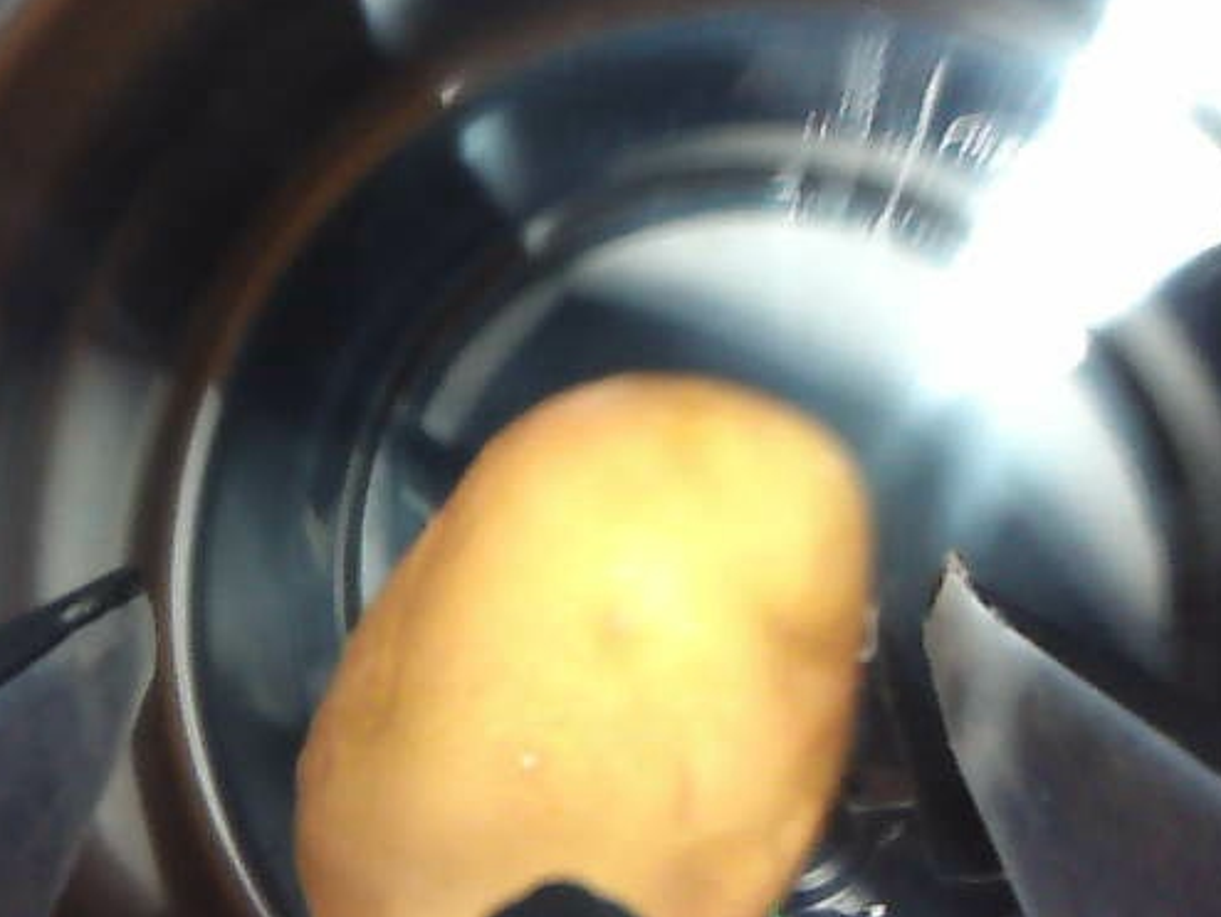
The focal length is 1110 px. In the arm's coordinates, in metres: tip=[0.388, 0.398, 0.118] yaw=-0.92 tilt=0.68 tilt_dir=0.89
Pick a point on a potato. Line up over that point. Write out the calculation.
Potato: at (599, 683)
Going straight down, the gripper lands at: (542, 597)
Offset right in the picture ≈ 0.009 m
Offset up in the picture ≈ -0.011 m
Picture right, in the arm's axes = (cos(yaw), sin(yaw)) = (cos(-0.92), sin(-0.92)) = (0.606, -0.796)
Picture up, in the arm's axes = (-sin(yaw), cos(yaw)) = (0.796, 0.606)
Move = offset right * picture right + offset up * picture up = 0.009 * (0.606, -0.796) + (-0.011) * (0.796, 0.606) = (-0.003, -0.014) m
Goal = tip + move = (0.388, 0.398) + (-0.003, -0.014) = (0.385, 0.384) m
Length of the move = sqrt((-0.003)^2 + (-0.014)^2) = 0.014 m
Lined up before moving (within 0.02 m)? 0.014 < 0.02, so yes
